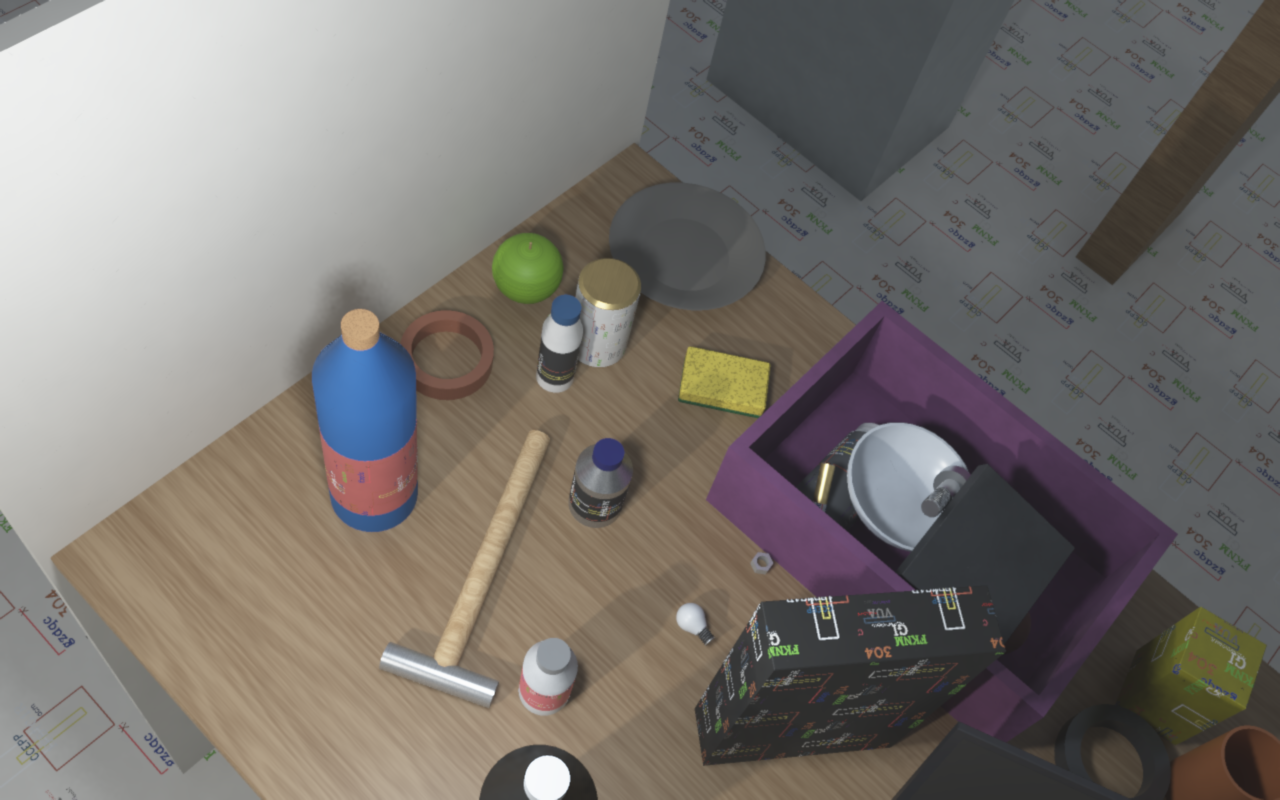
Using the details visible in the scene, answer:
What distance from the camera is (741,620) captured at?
1.264 m

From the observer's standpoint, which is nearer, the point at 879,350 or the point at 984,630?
the point at 984,630

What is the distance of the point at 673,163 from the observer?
2.636 meters

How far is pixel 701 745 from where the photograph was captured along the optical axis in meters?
1.186

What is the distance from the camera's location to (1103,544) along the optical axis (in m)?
1.315

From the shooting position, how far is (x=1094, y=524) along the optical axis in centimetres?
130.6

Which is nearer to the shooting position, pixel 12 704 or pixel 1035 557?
pixel 1035 557

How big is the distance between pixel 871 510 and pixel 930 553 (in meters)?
0.089

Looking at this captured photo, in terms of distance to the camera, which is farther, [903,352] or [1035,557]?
[903,352]

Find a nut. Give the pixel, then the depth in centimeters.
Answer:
[764,558], 129.7 centimeters

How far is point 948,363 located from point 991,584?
0.791ft

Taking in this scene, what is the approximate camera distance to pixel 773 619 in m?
0.960

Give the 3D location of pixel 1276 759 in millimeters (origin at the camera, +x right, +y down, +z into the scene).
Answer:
(598, 338, 1173)

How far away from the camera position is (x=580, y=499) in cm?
125.3

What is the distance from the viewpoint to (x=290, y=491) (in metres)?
1.264

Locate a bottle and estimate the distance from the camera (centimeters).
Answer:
(547, 676), 111.4 centimeters

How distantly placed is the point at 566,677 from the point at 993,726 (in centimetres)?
41.8

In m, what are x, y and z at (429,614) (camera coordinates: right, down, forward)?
(-0.206, 0.209, 1.220)

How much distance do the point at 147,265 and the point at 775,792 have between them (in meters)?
0.733
